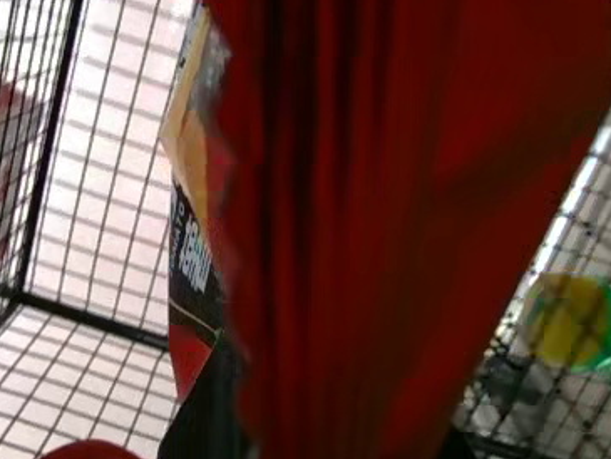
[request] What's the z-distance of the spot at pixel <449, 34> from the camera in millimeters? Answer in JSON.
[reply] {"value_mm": 52}
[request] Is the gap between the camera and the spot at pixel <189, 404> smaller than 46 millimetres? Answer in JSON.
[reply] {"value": false}
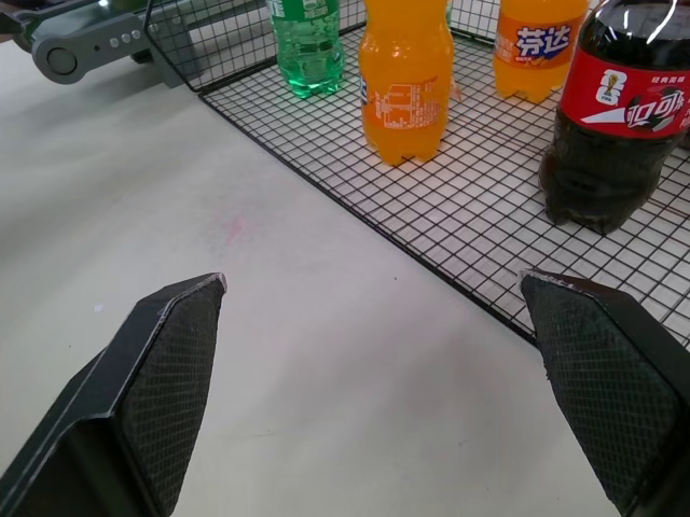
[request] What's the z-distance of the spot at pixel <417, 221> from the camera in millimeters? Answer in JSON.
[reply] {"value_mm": 273}
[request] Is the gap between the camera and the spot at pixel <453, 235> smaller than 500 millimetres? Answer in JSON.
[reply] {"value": true}
